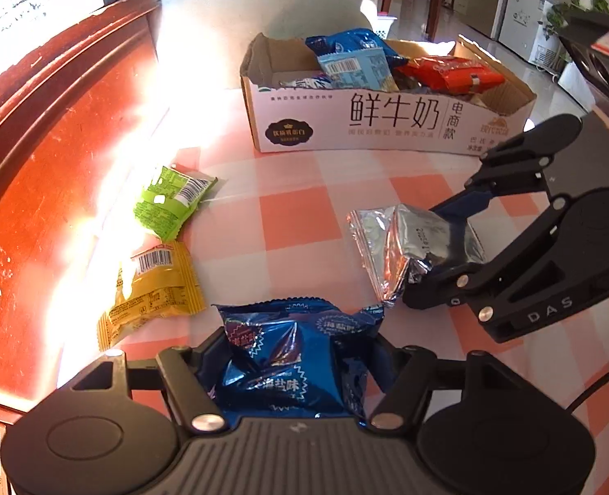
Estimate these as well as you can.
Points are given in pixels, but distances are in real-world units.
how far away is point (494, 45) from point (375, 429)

Measured in 3D, the distance from point (375, 429) to point (494, 45) is 3066 millimeters.

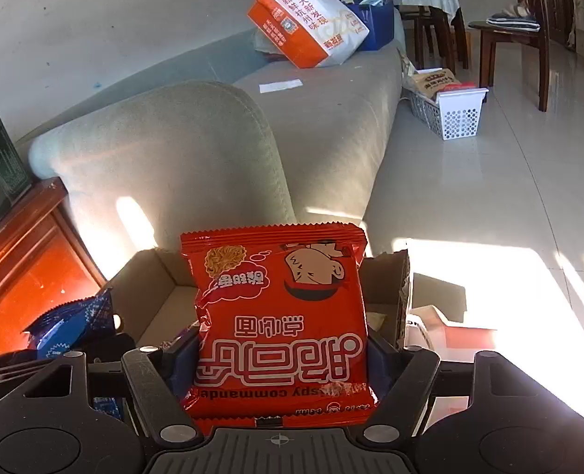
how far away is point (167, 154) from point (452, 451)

Measured in 3D, the distance from point (452, 451) to point (167, 154) is 302 millimeters.

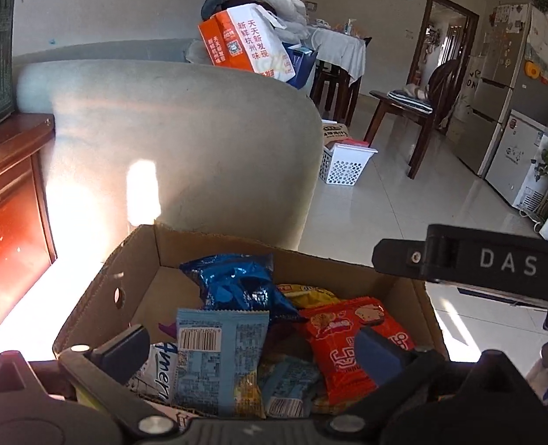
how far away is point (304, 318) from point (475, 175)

Measured in 3D, the distance from point (475, 175) to point (304, 318) is 2953 millimeters.

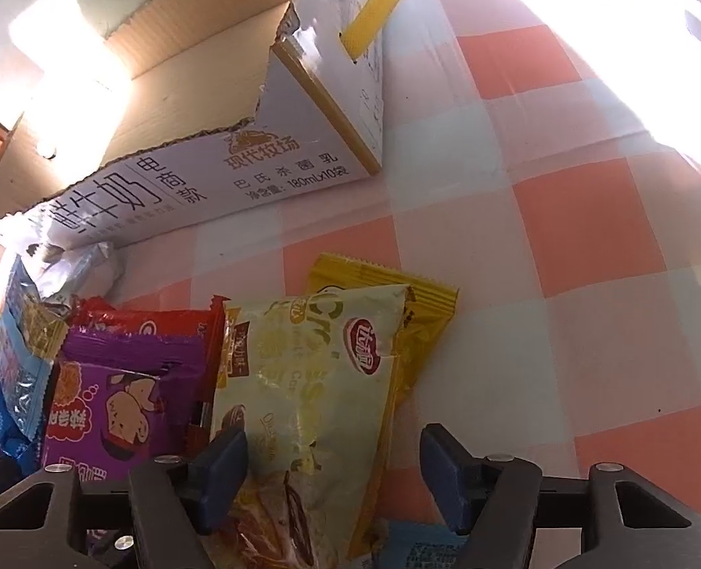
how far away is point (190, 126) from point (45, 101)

Measured in 3D, the distance from point (45, 101) to point (190, 126) is 163 millimeters.

